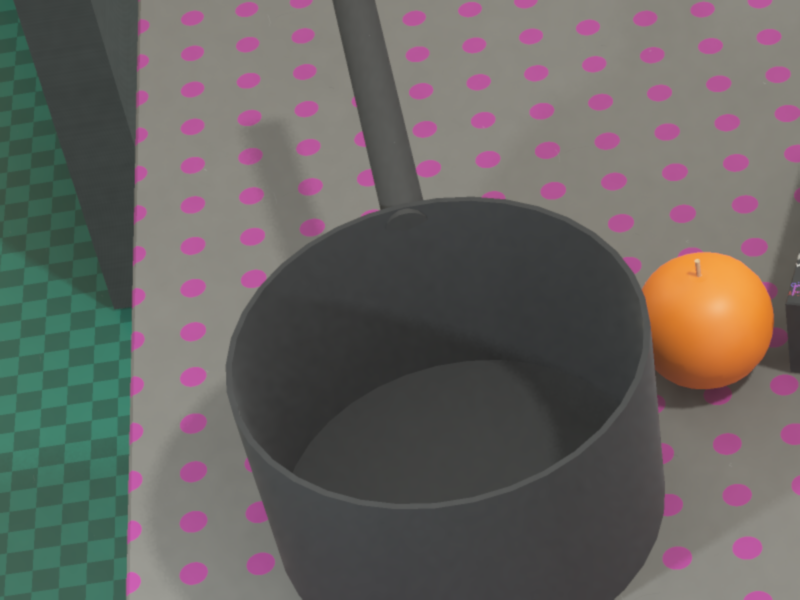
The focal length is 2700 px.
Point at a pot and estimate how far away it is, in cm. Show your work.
Location: (448, 390)
Endpoints: (250, 300), (645, 300)
Size in the image = 645 − 250 = 395 px
True size ≈ 19.0 cm
Distance from the camera = focal length × true size ÷ size in the image = 2700 × 19.0 ÷ 395 = 129.9 cm
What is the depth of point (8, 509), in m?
2.488
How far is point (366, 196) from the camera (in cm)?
151.0
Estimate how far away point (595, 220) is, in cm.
146.8
